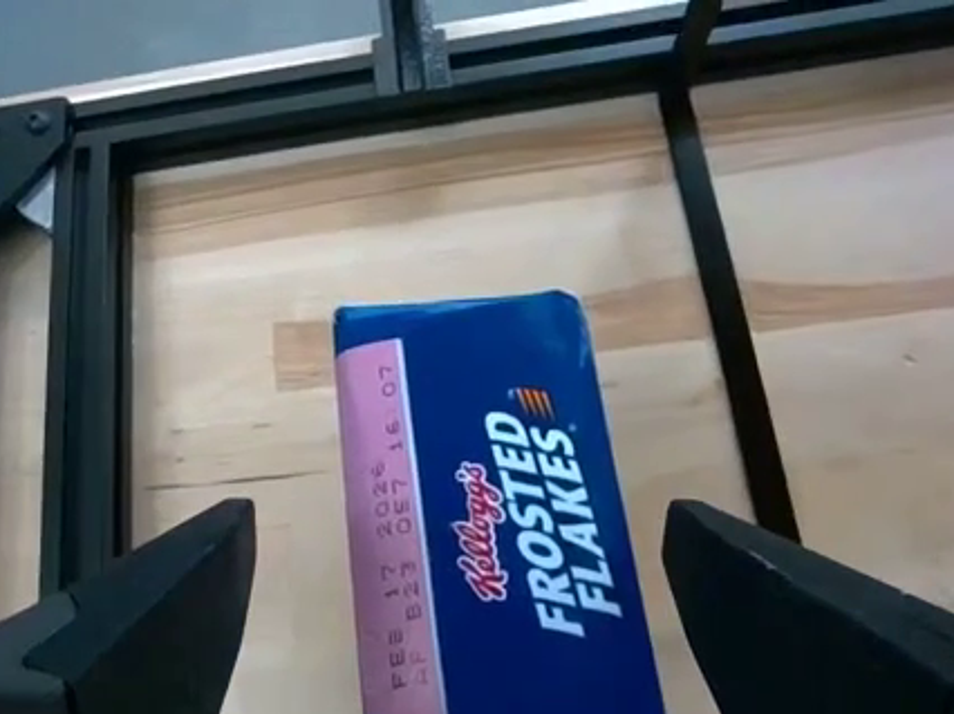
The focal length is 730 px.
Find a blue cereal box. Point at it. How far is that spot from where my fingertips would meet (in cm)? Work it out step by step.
Where the fingertips would meet: pixel (470, 536), depth ~ 11.0 cm
Blue cereal box: pixel (500, 549), depth ~ 10.3 cm
Forward = object depth - fingertip depth = 10.3 - 11.0 = -0.7 cm
Right of the fingertips ~ 0.4 cm
Down from the fingertips ~ 0.1 cm
Straight-line distance = sqrt(forward**2 + right**2 + down**2) = sqrt((-0.7)**2 + 0.4**2 + 0.1**2) = 0.8 cm
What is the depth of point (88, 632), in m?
0.066
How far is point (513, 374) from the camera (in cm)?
11.1
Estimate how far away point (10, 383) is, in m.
0.249
